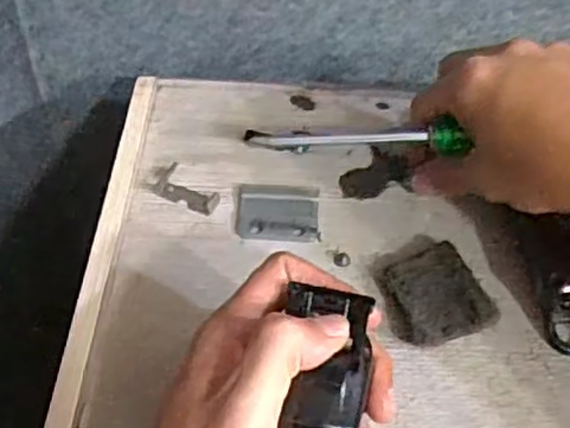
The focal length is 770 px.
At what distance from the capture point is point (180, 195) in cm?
45.8

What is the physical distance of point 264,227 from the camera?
0.443 metres

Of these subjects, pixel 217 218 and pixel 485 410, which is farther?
pixel 217 218

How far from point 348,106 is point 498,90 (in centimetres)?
15.9

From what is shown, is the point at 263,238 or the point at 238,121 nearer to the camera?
the point at 263,238

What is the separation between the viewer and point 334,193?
0.463 metres

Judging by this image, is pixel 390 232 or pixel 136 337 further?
pixel 390 232

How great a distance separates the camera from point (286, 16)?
1.735 ft

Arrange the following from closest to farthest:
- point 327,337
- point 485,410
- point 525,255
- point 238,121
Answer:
1. point 327,337
2. point 485,410
3. point 525,255
4. point 238,121

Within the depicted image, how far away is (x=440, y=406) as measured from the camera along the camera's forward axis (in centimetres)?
37.7

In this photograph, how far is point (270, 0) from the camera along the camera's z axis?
0.521 metres

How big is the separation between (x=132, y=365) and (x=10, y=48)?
0.934 feet

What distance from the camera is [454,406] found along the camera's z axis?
0.377 m

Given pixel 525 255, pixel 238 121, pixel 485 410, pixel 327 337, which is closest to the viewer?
pixel 327 337

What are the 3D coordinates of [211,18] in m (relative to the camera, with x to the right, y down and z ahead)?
(-0.051, -0.135, 0.536)

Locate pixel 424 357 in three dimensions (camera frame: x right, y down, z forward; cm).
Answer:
(7.1, 7.3, 39.3)

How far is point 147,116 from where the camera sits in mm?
493

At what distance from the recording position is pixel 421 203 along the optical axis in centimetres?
46.0

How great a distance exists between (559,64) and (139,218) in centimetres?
24.0

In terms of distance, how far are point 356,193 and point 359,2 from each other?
0.141 metres

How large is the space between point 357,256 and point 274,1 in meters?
0.194

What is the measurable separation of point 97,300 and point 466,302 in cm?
18.9

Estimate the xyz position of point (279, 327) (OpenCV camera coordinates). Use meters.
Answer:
(-0.002, 0.042, 0.287)
